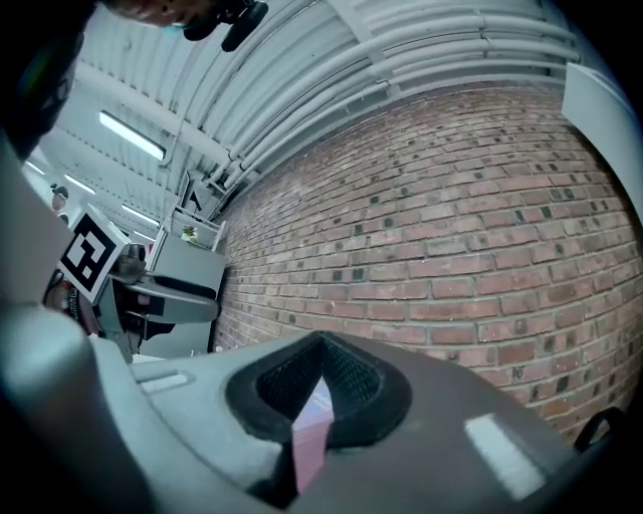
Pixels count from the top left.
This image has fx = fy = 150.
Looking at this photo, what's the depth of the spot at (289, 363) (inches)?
Approx. 2.6 in
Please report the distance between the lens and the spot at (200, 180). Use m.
Approx. 1.748 m
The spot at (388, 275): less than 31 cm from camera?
No
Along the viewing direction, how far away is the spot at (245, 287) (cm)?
Approx. 91.5 cm
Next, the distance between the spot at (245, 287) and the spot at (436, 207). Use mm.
Approx. 1058 mm
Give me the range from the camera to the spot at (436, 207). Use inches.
Approx. 16.0 in
